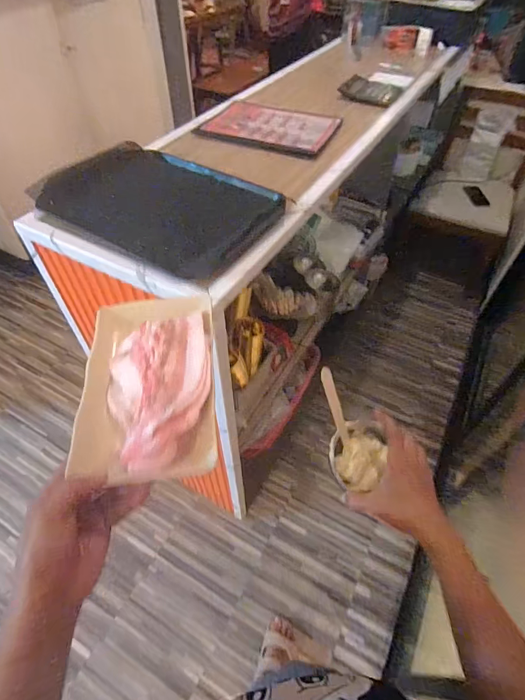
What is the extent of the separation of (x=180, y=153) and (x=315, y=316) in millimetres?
577

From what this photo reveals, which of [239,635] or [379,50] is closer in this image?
[239,635]

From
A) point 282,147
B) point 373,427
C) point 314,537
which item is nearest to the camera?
point 282,147

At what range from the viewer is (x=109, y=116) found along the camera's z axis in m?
2.407

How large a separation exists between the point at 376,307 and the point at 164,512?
4.344ft

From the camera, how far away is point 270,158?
2.873 ft

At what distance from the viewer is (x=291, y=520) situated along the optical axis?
4.374 feet

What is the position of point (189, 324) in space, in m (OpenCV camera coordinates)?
(-0.076, -0.027, 0.398)

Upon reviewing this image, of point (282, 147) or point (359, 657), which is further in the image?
point (359, 657)

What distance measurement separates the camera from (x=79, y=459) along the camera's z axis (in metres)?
0.329

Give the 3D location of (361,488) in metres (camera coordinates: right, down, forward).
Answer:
(0.121, 0.171, 0.469)

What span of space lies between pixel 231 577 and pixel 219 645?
0.175 meters

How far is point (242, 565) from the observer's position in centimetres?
123.3

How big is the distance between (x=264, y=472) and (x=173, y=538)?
380 millimetres

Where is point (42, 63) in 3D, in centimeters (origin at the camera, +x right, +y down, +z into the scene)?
(-110.6, -144.4, 192.5)

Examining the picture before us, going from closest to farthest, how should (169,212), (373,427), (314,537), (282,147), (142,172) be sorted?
(169,212) → (142,172) → (282,147) → (314,537) → (373,427)

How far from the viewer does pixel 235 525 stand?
130.6 centimetres

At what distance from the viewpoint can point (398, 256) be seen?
1.894 meters

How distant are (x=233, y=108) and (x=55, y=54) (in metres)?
1.612

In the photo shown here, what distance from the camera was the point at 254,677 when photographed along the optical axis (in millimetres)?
1019

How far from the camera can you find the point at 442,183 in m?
2.014

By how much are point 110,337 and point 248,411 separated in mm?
646

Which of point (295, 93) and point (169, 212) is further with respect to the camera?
point (295, 93)
